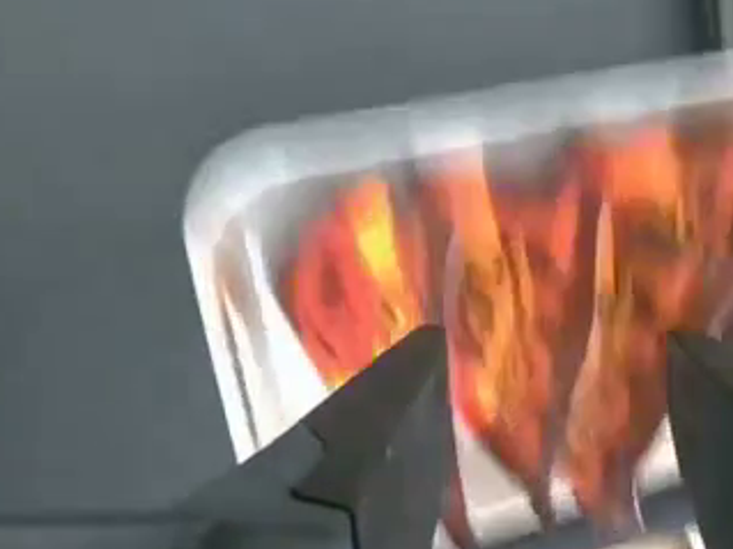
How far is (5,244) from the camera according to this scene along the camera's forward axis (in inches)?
10.62

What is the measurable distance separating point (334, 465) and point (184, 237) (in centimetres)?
21.9

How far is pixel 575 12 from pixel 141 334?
199 mm

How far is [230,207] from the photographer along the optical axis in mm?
198

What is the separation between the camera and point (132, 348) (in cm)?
28.3

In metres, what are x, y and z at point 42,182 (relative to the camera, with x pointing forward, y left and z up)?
(0.266, 0.106, 0.031)

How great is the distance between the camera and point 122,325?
281 mm

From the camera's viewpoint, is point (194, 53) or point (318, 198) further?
point (194, 53)

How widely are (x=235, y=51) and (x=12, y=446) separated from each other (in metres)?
0.158

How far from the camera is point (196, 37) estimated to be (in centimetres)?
26.1

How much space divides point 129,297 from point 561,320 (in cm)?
16.0

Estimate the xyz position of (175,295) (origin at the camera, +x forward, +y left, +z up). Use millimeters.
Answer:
(281, 66, -7)

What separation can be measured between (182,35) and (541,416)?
17.5 centimetres

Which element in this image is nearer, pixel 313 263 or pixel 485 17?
pixel 313 263

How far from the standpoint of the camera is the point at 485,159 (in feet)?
0.676

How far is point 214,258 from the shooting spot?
19.9 cm

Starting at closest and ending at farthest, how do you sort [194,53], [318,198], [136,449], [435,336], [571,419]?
[435,336], [571,419], [318,198], [194,53], [136,449]

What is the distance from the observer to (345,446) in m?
0.071

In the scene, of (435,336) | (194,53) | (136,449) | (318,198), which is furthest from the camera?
(136,449)

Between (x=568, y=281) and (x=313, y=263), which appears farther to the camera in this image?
(x=313, y=263)

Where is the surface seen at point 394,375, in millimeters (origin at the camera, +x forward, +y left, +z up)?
(89, -4, -12)

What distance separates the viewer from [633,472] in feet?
0.591

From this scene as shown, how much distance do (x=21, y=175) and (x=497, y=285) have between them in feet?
0.546
